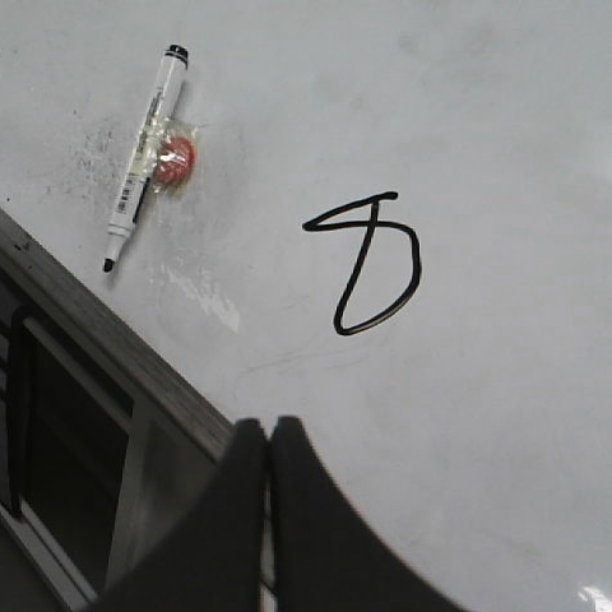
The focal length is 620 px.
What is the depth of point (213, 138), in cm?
37.3
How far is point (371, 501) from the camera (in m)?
0.283
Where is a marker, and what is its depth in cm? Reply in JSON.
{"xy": [172, 69], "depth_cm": 37.7}
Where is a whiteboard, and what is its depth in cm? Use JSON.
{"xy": [492, 423], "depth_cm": 27.2}
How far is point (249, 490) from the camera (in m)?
0.086
